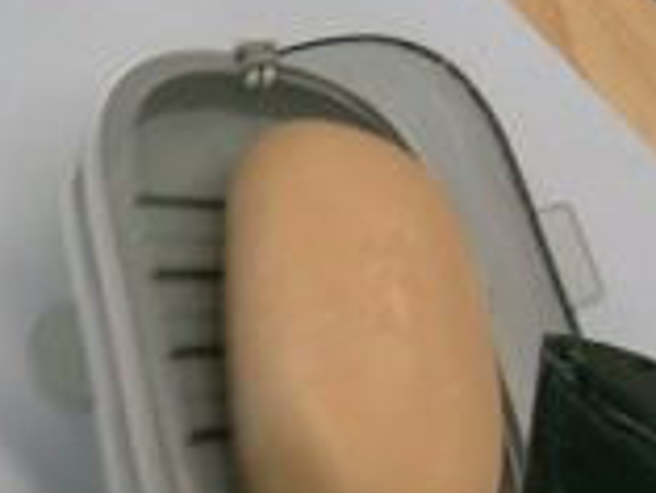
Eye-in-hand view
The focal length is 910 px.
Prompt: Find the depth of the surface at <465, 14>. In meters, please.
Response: 0.278 meters

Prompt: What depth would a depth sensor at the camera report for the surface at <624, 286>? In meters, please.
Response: 0.249 meters

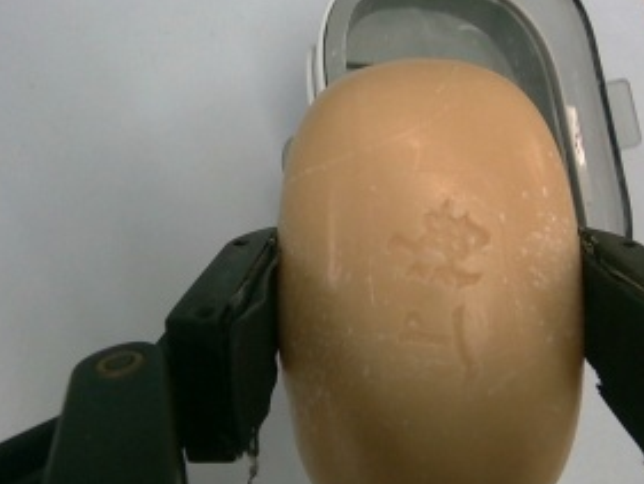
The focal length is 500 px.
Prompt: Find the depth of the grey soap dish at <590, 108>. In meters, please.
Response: 0.152 meters

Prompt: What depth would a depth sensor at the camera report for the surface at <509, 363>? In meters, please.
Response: 0.069 meters

